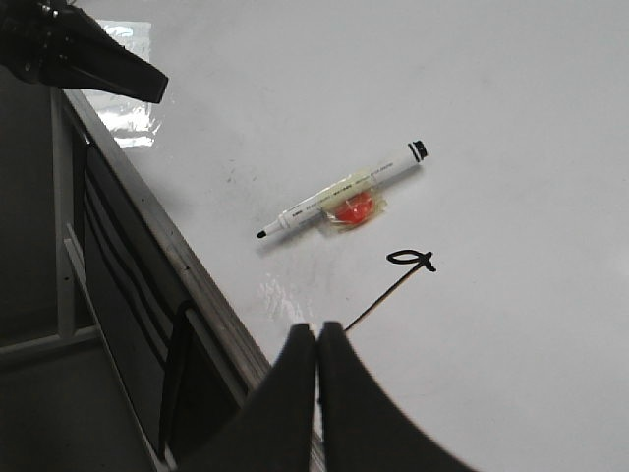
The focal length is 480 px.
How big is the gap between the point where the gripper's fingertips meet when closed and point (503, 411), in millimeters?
181

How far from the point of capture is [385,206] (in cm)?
35.0

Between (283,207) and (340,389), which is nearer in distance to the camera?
(340,389)

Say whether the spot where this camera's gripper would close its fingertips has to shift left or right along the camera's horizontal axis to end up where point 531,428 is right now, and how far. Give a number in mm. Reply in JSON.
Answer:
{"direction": "right", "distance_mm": 108}

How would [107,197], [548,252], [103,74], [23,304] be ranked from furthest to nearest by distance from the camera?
1. [23,304]
2. [107,197]
3. [103,74]
4. [548,252]

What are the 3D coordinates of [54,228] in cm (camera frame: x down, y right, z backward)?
(0.6, -60.6, -111.4)

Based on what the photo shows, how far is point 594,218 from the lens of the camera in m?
0.29

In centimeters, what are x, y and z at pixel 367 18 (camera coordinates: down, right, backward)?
(-19.7, 4.6, -45.8)

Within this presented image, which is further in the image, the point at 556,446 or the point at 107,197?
the point at 107,197

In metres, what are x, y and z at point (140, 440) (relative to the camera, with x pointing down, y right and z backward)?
(0.517, -0.431, -1.172)

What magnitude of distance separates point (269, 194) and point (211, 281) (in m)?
0.09

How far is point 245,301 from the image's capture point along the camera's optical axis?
1.168 ft

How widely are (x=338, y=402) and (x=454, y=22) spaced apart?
0.40 meters

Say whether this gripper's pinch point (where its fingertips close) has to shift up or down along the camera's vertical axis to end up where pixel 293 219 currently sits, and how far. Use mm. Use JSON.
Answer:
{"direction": "up", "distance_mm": 36}

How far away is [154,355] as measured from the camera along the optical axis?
2.004ft

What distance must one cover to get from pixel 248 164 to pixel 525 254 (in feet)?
0.80

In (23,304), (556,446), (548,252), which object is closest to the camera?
(556,446)

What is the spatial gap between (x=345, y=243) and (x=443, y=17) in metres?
0.22

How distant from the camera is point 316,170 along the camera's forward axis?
39.5 centimetres

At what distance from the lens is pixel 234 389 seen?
1.231ft

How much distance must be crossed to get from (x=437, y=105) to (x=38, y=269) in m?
1.13

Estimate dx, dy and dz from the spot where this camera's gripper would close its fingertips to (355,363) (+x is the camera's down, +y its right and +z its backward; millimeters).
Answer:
(-6, 6, 27)

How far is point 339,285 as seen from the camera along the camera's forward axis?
0.33 metres

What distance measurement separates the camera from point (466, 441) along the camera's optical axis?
256mm

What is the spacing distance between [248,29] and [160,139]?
159 mm

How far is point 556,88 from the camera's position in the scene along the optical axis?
1.104 ft

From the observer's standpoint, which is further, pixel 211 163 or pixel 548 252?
pixel 211 163
